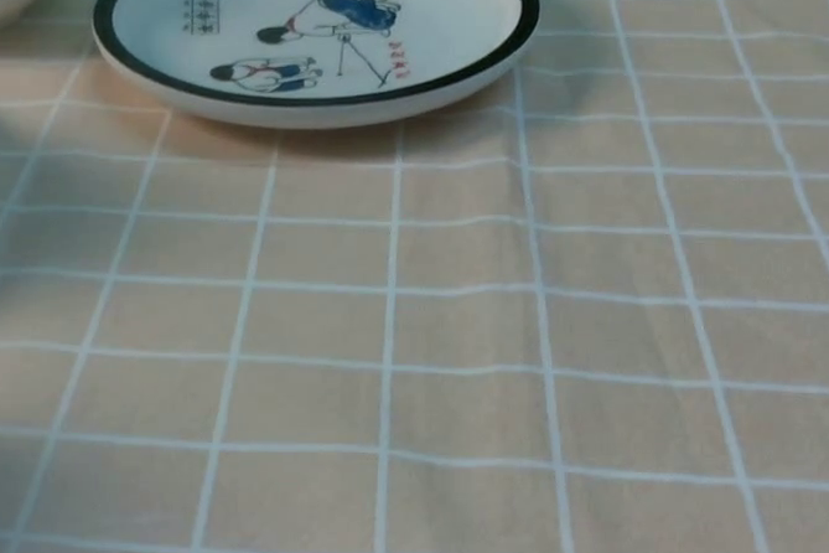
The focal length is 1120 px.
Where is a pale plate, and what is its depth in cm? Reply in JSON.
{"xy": [273, 31], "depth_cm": 51.3}
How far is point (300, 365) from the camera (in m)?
0.35
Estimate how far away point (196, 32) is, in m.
0.51
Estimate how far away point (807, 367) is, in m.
0.34
